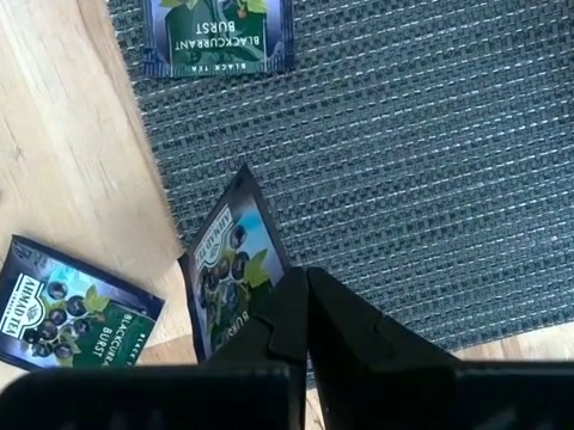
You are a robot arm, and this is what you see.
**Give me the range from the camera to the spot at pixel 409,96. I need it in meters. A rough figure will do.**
0.18m

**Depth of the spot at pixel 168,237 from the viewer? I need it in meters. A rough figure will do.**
0.18m

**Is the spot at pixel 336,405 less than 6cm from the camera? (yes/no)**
no

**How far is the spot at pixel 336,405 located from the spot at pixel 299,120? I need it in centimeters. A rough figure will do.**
13cm

